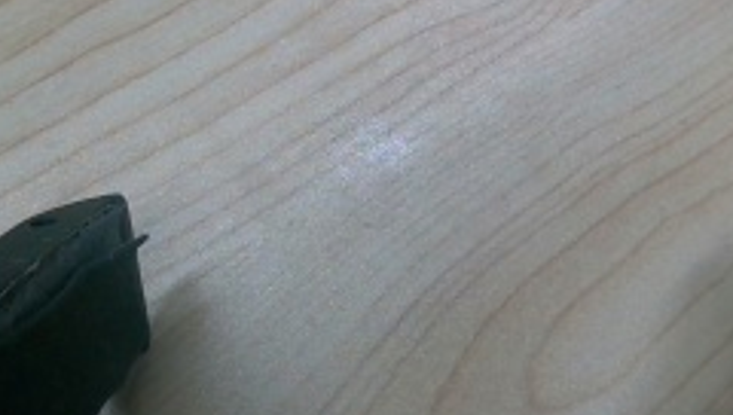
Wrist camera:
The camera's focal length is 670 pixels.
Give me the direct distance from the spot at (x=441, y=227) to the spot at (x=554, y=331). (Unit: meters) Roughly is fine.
0.02 meters
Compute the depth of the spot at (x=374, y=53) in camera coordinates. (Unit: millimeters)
117 millimeters
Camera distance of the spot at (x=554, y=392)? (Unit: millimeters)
93 millimeters
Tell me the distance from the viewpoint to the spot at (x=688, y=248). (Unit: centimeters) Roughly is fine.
10 centimeters
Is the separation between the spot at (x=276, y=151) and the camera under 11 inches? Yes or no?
yes
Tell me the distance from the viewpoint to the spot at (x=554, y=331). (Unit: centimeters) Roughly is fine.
10 centimeters
